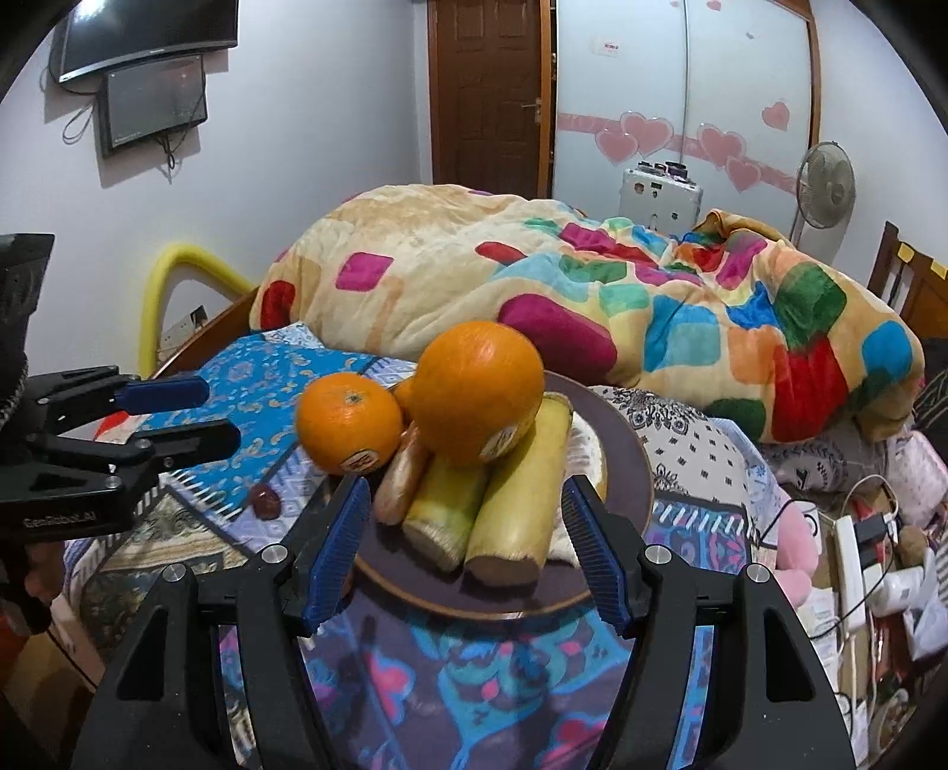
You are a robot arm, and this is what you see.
vertically in the picture, does the brown plate at (386,560) go down or up to reach the large orange at (479,378)?
=> up
For grasp planning: is the width of the large orange at (479,378) less than 3 inches?
=> yes
